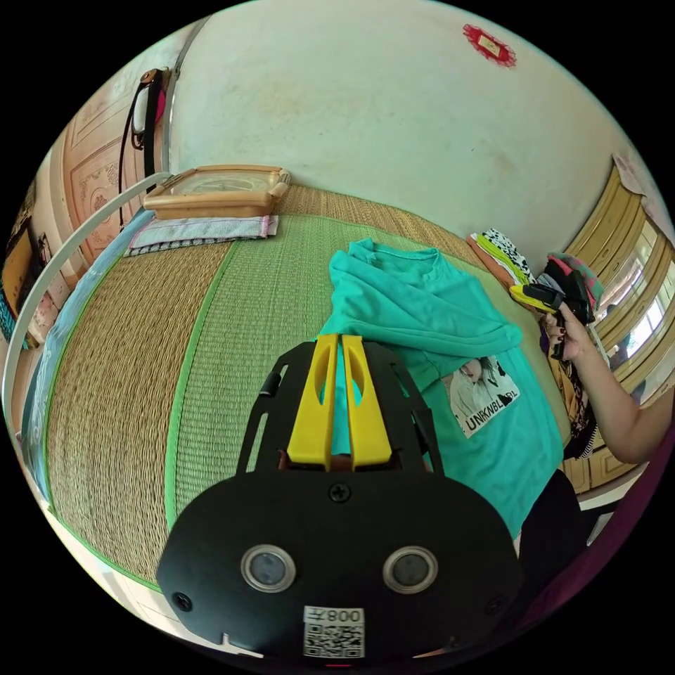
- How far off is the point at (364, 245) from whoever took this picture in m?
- I'd say 0.43 meters.
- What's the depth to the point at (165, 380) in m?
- The point at (165, 380) sits about 0.18 meters away.
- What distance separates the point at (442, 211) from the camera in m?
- I'd estimate 0.73 meters.
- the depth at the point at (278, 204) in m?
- Approximately 0.48 meters.
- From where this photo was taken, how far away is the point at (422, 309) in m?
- About 0.38 meters from the camera.
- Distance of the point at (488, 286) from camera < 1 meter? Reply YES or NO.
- YES
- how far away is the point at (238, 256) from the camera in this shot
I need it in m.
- Estimated at 0.32 meters.
